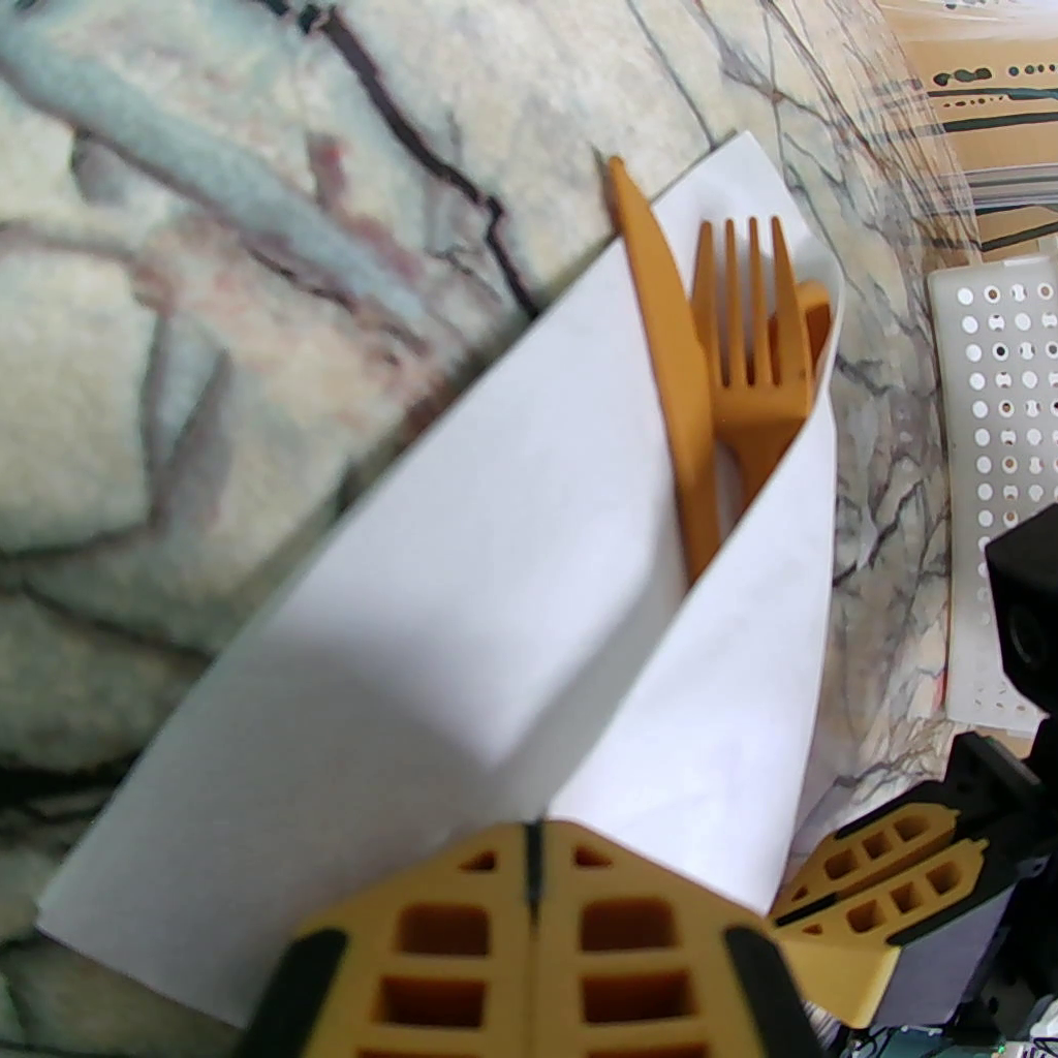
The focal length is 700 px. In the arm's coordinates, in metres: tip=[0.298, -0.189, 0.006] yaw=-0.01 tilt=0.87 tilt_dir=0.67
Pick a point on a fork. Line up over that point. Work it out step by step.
Fork: pixel (765, 391)
Where the gripper would land: (489, 823)
Error right in the image ~ 0.048 m
Error up in the image ~ 0.067 m
Image right, in the arm's axes = (cos(yaw), sin(yaw)) = (cos(-0.01), sin(-0.01)) = (1.000, -0.010)
Image up, in the arm's axes = (-sin(yaw), cos(yaw)) = (0.010, 1.000)
Move = error right * image right + error up * image up = 0.048 * (1.000, -0.010) + 0.067 * (0.010, 1.000) = (0.049, 0.067) m
Target = tip + move = (0.298, -0.189) + (0.049, 0.067) = (0.347, -0.122) m
Length of the move = sqrt(0.049**2 + 0.067**2) = 0.083 m
Lined up before the move (within 0.02 m)? 0.083 >= 0.02, so no
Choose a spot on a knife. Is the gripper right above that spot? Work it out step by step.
Knife: pixel (663, 306)
Where the gripper would land: (489, 823)
Error right in the image ~ 0.031 m
Error up in the image ~ 0.080 m
Image right, in the arm's axes = (cos(yaw), sin(yaw)) = (cos(-0.01), sin(-0.01)) = (1.000, -0.010)
Image up, in the arm's axes = (-sin(yaw), cos(yaw)) = (0.010, 1.000)
Move = error right * image right + error up * image up = 0.031 * (1.000, -0.010) + 0.080 * (0.010, 1.000) = (0.032, 0.080) m
Target = tip + move = (0.298, -0.189) + (0.032, 0.080) = (0.330, -0.109) m
Length of the move = sqrt(0.032**2 + 0.080**2) = 0.086 m
Lined up (within 0.02 m)? 0.086 >= 0.02, so no
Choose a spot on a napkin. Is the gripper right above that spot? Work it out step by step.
Napkin: pixel (494, 645)
Where the gripper would land: (489, 823)
Error right in the image ~ -0.004 m
Error up in the image ~ 0.028 m
Image right, in the arm's axes = (cos(yaw), sin(yaw)) = (cos(-0.01), sin(-0.01)) = (1.000, -0.010)
Image up, in the arm's axes = (-sin(yaw), cos(yaw)) = (0.010, 1.000)
Move = error right * image right + error up * image up = -0.004 * (1.000, -0.010) + 0.028 * (0.010, 1.000) = (-0.004, 0.028) m
Target = tip + move = (0.298, -0.189) + (-0.004, 0.028) = (0.294, -0.161) m
Length of the move = sqrt((-0.004)**2 + 0.028**2) = 0.028 m
Lined up (within 0.02 m)? 0.028 >= 0.02, so no
